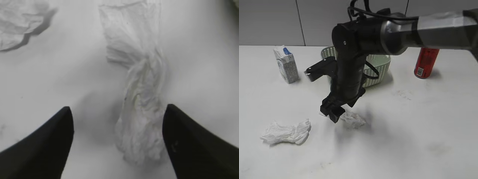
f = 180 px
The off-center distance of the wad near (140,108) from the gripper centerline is 2 centimeters to the right.
